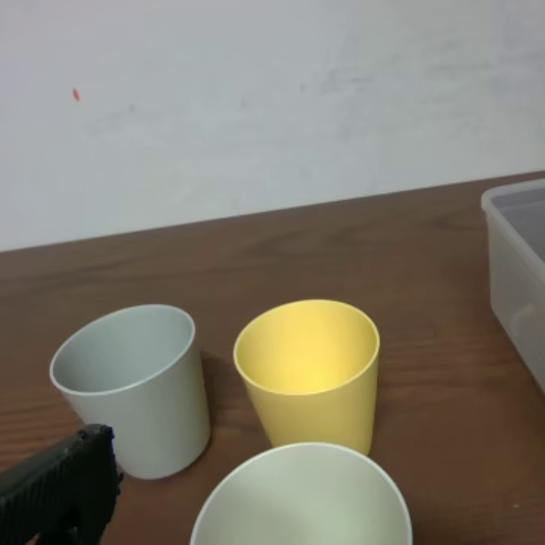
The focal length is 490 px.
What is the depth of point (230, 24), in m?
0.48
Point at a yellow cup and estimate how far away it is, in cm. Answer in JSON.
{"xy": [305, 350], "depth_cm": 30.0}
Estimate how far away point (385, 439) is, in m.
0.30
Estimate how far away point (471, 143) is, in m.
0.58
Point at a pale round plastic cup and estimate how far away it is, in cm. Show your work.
Position in the image: (127, 370)
Endpoints: (97, 319), (201, 452)
Span in the image = sqrt((201 - 97)^2 + (452 - 319)^2) = 169 px
True span: about 10.1 cm
Distance from the camera = focal length * true span / span in the image = 490 * 10.1 / 169 = 29.3 cm
